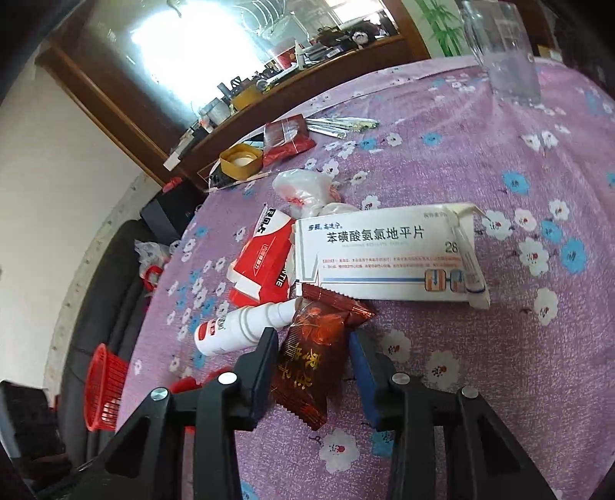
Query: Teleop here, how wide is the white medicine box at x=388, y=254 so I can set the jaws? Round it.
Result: 5 centimetres
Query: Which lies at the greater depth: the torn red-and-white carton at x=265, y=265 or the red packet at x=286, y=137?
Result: the red packet
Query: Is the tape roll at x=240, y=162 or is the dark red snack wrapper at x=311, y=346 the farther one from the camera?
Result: the tape roll
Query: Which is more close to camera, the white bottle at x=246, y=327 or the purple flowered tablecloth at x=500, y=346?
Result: the purple flowered tablecloth
